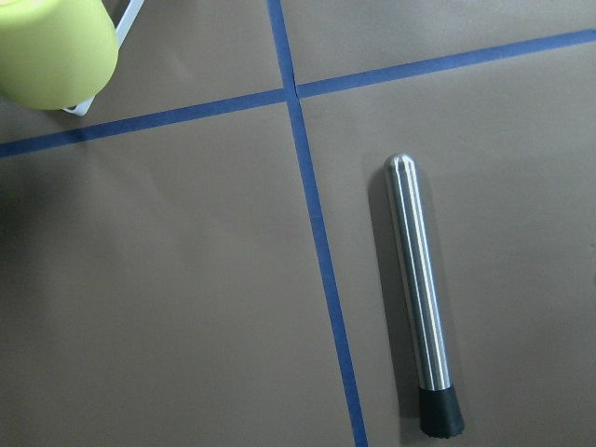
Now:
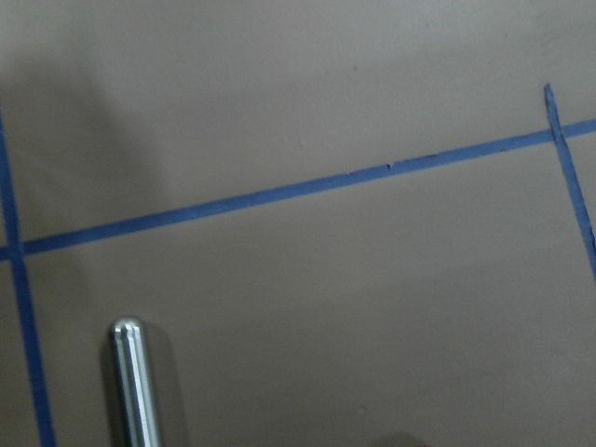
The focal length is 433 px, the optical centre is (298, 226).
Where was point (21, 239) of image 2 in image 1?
[295, 83]
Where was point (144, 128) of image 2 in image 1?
out of view
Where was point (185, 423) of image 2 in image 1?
[440, 248]
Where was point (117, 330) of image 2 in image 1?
[396, 163]
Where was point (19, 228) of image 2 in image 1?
[293, 72]
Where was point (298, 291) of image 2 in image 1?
[541, 137]
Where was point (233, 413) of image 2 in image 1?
[481, 242]
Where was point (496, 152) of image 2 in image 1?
out of view
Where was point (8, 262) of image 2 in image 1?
[285, 103]
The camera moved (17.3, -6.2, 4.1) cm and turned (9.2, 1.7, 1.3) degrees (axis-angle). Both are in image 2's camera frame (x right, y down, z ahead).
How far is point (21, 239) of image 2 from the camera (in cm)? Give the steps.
Same point in image 1: (295, 83)
Lens distortion: small
With the camera's turn undone = (295, 83) rotated by (-9.2, -1.7, -1.3) degrees = (280, 157)
Disparity in x = 280 − 21 = 259 px
Pixels from centre = 280 − 298 = -18 px
Depth = (focal length × move right − pixels from centre × move ahead) / disparity = (433 × 17.3 − (-18) × 4.1) / 259 = (7490.9 − (-73.8)) / 259 = 7564.7 / 259 = 29.2 cm
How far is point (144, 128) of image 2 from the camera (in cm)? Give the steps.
Same point in image 1: out of view, so can't triangulate
Depth by eye ≈ 30.3 cm
